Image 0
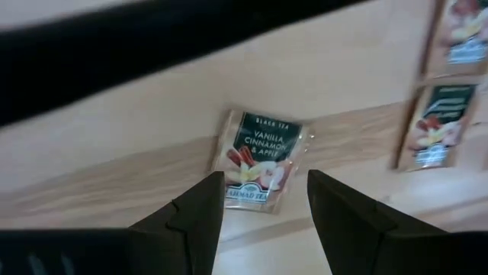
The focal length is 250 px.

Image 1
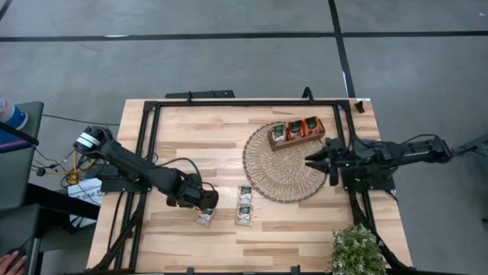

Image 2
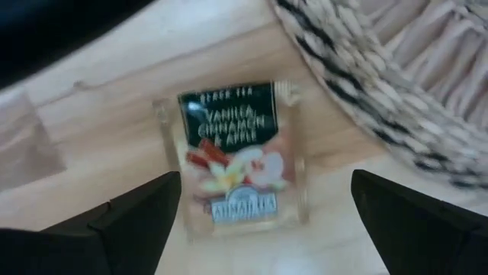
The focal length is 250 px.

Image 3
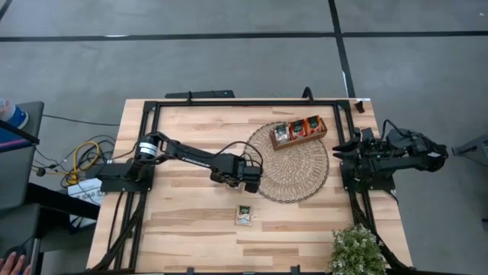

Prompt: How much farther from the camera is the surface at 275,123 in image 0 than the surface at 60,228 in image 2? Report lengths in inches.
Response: 4.3

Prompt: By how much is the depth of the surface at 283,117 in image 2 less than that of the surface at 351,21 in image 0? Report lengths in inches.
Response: 1.3

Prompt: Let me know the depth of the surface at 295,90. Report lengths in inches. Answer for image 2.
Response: 4.6

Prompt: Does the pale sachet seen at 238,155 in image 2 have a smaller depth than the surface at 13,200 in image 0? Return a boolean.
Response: True

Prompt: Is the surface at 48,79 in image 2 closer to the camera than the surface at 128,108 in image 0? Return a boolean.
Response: True

